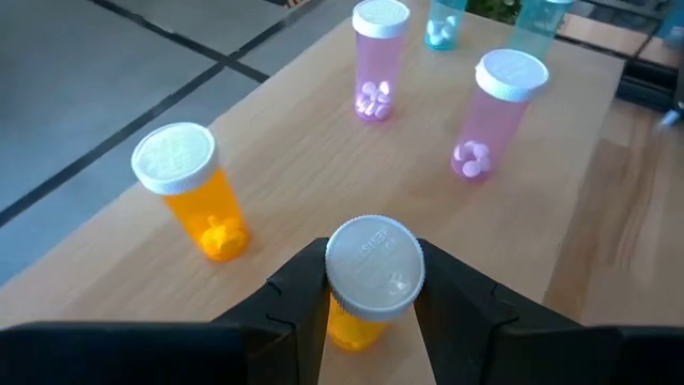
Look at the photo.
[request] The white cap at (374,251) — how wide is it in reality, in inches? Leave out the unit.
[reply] 1.0
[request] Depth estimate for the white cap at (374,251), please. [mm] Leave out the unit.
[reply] 91
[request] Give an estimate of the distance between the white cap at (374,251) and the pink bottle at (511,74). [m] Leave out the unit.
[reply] 0.097
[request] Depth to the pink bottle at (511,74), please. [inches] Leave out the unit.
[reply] 5.4
